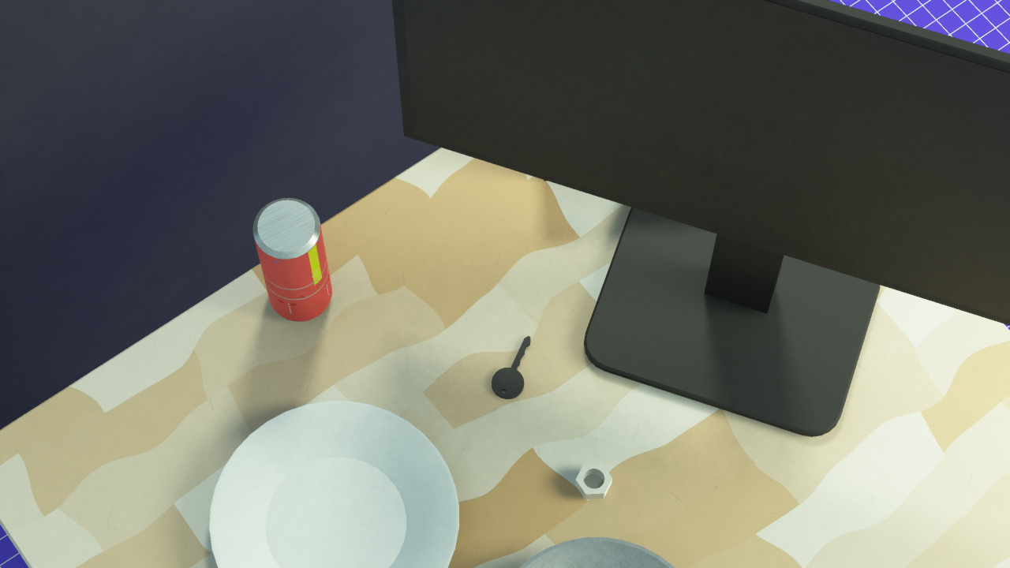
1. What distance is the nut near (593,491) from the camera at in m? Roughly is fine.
Looks like 1.7 meters.
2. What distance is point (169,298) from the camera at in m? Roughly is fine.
Looks like 2.5 meters.
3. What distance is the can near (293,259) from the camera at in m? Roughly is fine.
Looks like 1.7 meters.
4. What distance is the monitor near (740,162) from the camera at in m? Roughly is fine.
Looks like 1.5 meters.
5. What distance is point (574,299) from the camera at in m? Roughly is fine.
Looks like 1.8 meters.
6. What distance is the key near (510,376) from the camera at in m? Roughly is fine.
Looks like 1.8 meters.
